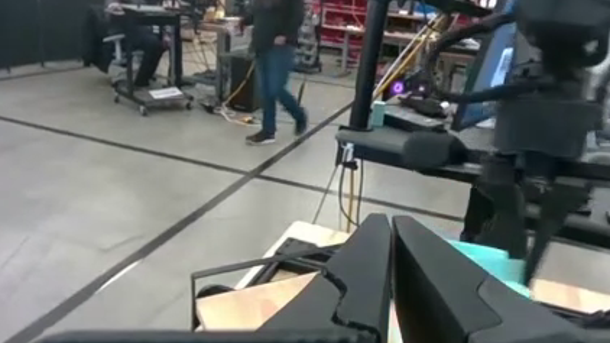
Query: Which is farther out, pixel (9, 239) or pixel (265, 210)?
(A) pixel (9, 239) (B) pixel (265, 210)
Result: (B)
Query: How much distance separates the camera from pixel (54, 133)?
(A) 1344 centimetres (B) 883 centimetres (C) 579 centimetres (D) 380 centimetres
Result: (D)
Query: Is pixel (187, 3) more distant from the camera than 210 centimetres?
(A) Yes (B) No
Result: (A)
Query: Estimate the distance between the camera and pixel (132, 223).
(A) 264 centimetres (B) 999 centimetres (C) 1941 centimetres (D) 514 centimetres
Result: (A)
